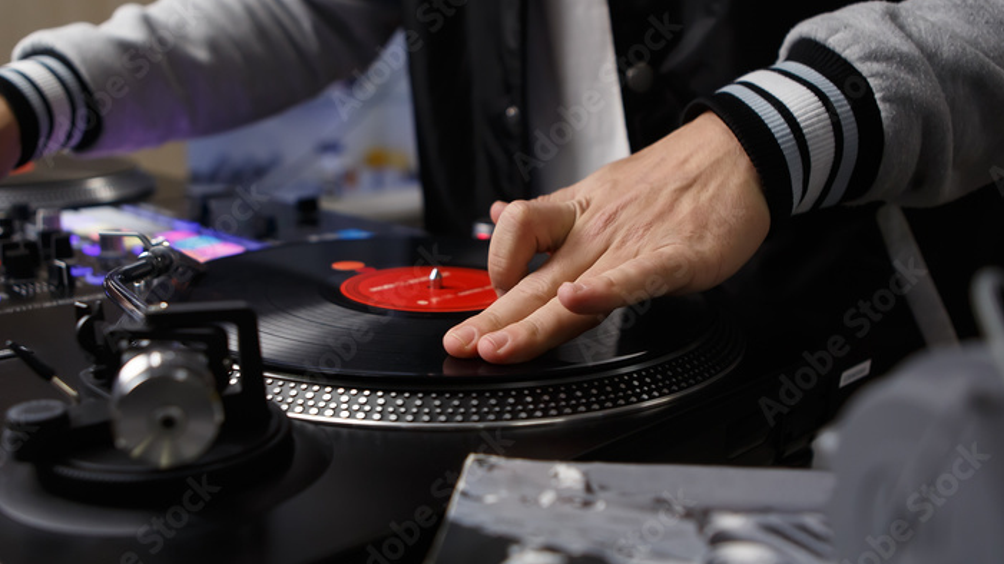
the red record label size along longest axis: 9.6 cm
width (the striped knit cuff seen at <804, 129>): 7.7 cm
depth of the striped knit cuff seen at <804, 129>: 56.3 cm
